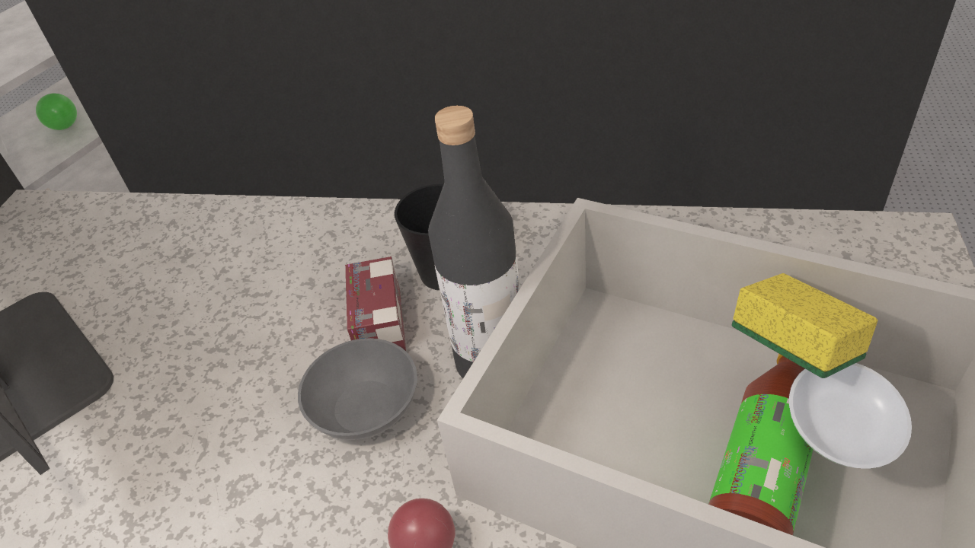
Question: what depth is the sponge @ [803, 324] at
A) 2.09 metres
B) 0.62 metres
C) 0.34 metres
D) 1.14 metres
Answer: B

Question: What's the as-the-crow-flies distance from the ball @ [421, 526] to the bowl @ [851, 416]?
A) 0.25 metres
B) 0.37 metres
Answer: B

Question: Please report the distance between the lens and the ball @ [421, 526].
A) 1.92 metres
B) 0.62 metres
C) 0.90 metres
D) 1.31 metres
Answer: B

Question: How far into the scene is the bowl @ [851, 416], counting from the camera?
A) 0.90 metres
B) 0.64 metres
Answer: B

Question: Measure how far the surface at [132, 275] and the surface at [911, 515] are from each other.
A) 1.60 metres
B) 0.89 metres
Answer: B

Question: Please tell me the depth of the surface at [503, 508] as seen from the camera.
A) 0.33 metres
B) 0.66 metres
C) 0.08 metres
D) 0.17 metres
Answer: B

